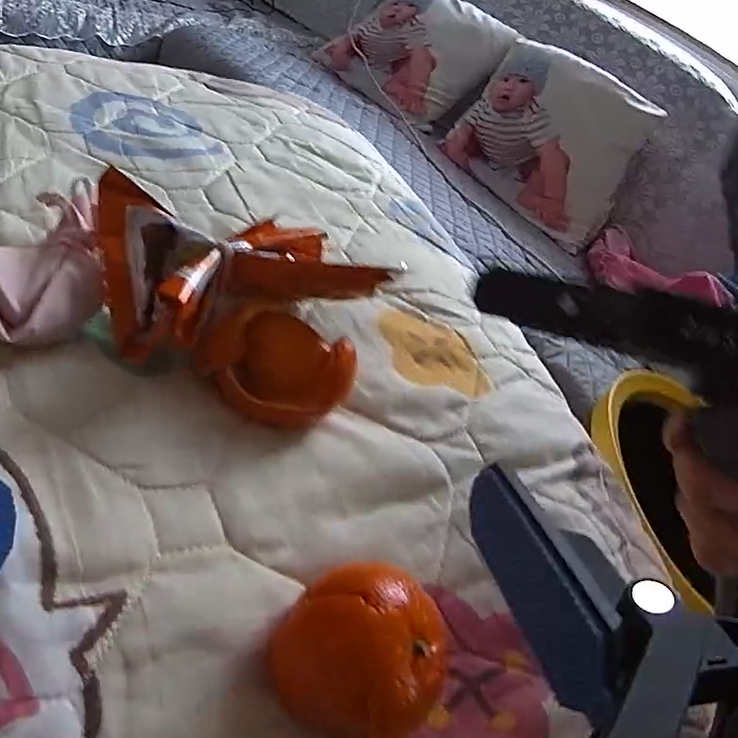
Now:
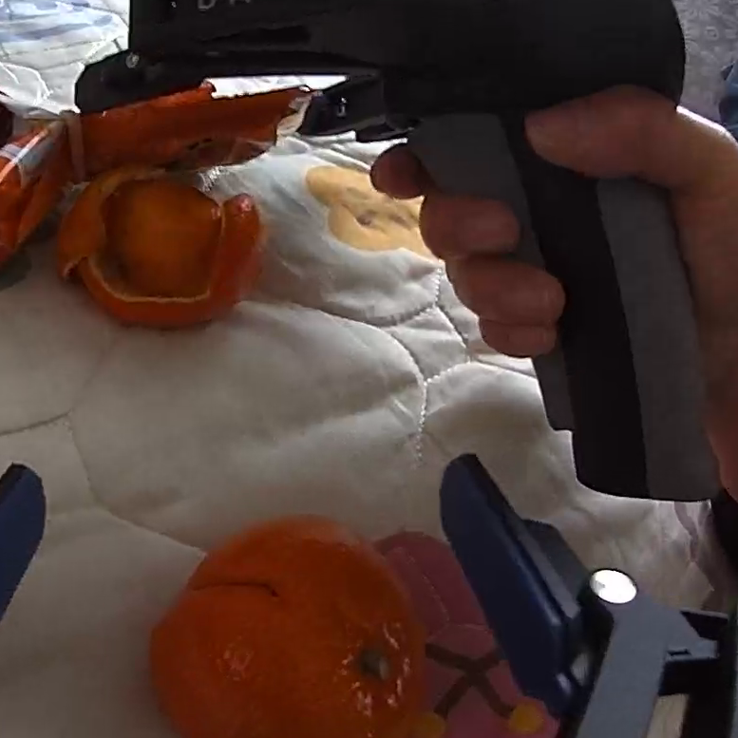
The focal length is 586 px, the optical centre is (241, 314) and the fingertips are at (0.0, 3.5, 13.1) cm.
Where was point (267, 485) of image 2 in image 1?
[344, 545]
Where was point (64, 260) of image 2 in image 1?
[205, 363]
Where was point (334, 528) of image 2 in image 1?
[396, 570]
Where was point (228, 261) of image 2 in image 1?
[332, 386]
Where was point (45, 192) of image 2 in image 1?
[203, 311]
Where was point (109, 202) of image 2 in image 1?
[248, 326]
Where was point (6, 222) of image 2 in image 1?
[181, 330]
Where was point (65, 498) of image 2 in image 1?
[205, 537]
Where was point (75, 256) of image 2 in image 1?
[217, 363]
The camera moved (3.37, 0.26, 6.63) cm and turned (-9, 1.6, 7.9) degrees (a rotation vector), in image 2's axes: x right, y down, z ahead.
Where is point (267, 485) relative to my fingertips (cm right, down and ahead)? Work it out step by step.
In image 1: (344, 545)
Lens distortion: too large to triangulate
Depth ≈ 14.5 cm
Right of the camera ≈ 0.7 cm
Down from the camera ≈ 4.4 cm
Offset = (right, down, depth) - fingertips = (0.7, 4.4, 14.5) - (0.0, 3.5, 13.1) = (0.7, 0.9, 1.4) cm
Between the fingers? maybe
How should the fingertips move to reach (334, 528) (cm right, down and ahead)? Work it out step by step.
In image 1: (396, 570)
Lens distortion: too large to triangulate
Depth ≈ 11.3 cm
Right of the camera ≈ 1.9 cm
Down from the camera ≈ 4.4 cm
Offset = (right, down, depth) - fingertips = (1.9, 4.4, 11.3) - (0.0, 3.5, 13.1) = (1.9, 0.9, -1.8) cm
Between the fingers? yes
